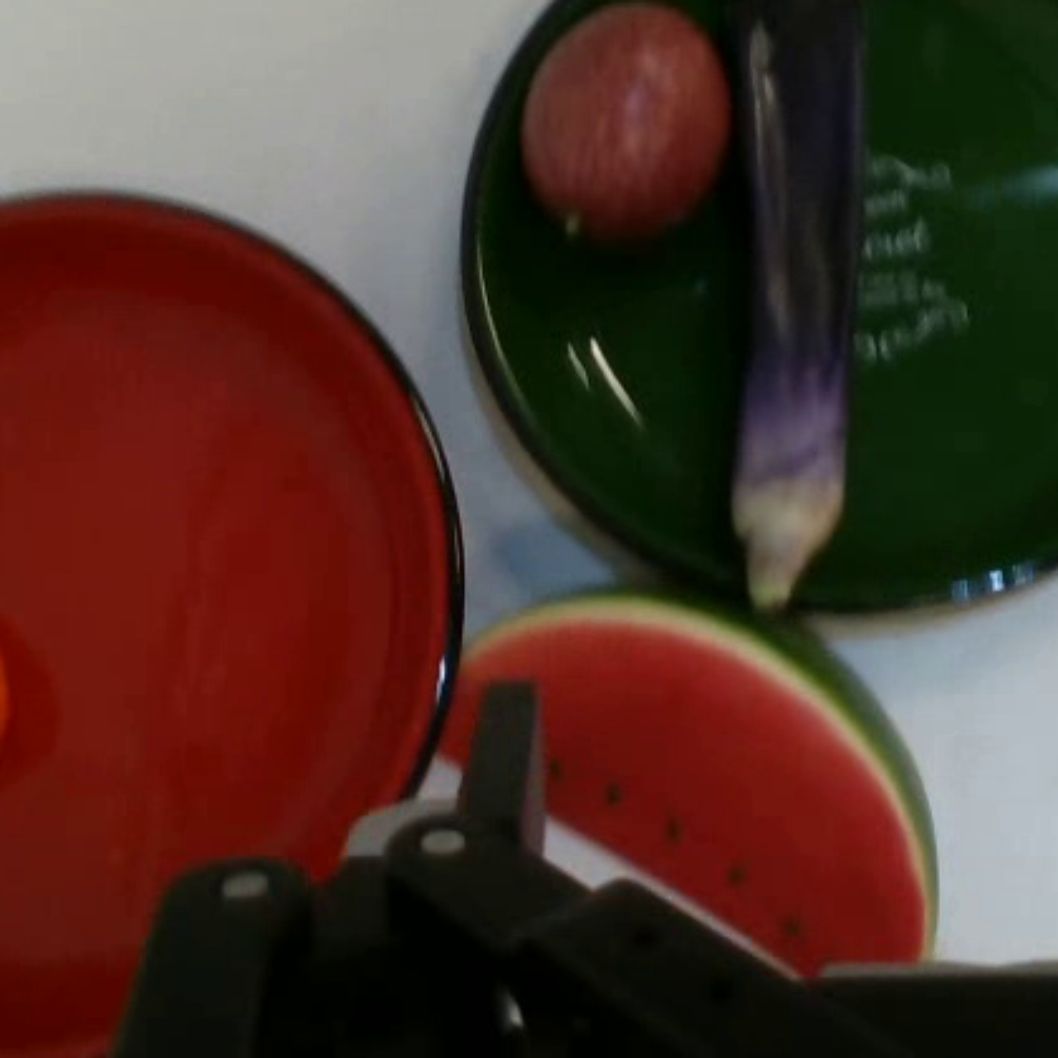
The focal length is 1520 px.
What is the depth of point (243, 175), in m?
0.491
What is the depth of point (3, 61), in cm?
51.3
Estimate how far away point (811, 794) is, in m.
0.378
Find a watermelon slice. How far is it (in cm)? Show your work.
Location: (718, 758)
Edges: (511, 621), (935, 885)
Apparent size = sqrt((935 - 511)**2 + (885 - 621)**2) = 499 px
Actual size ~ 12.4 cm
Distance = focal length * actual size / apparent size = 1520 * 12.4 / 499 = 37.8 cm
